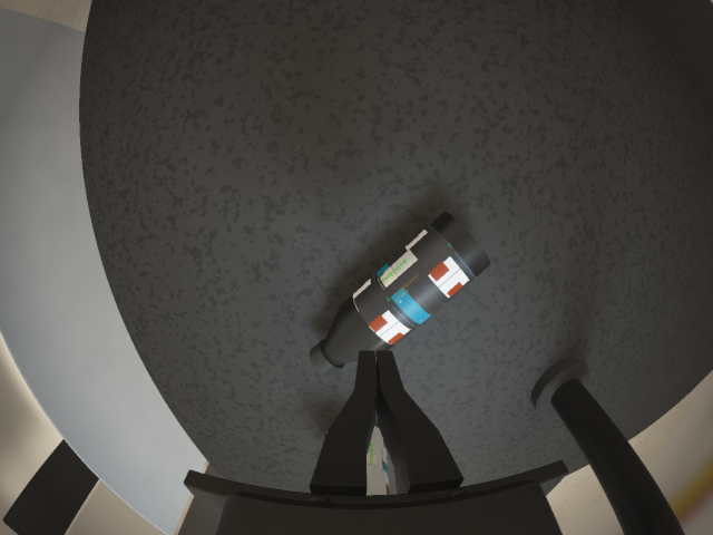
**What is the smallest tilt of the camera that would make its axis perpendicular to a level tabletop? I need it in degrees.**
18°

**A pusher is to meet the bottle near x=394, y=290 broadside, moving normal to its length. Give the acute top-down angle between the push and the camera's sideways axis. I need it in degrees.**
42°

